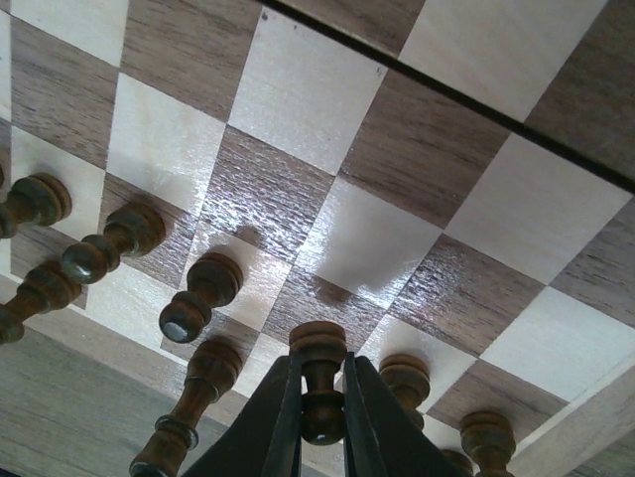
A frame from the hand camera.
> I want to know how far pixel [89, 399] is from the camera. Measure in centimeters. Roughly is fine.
Estimated at 21 cm.
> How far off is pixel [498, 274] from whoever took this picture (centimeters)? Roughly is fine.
10 cm from the camera.
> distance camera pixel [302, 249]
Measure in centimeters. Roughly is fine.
Pixel [302, 249] sits about 11 cm away.
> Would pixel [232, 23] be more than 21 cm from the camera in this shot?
No.
